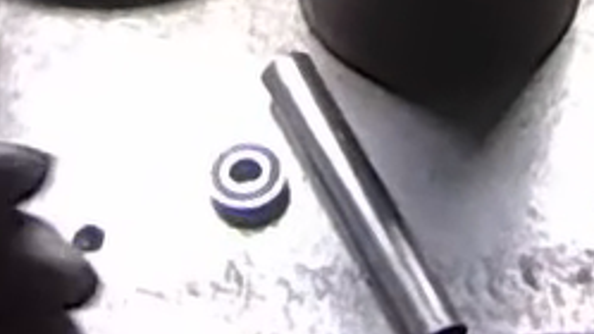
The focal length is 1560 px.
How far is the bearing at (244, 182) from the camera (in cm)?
66.5
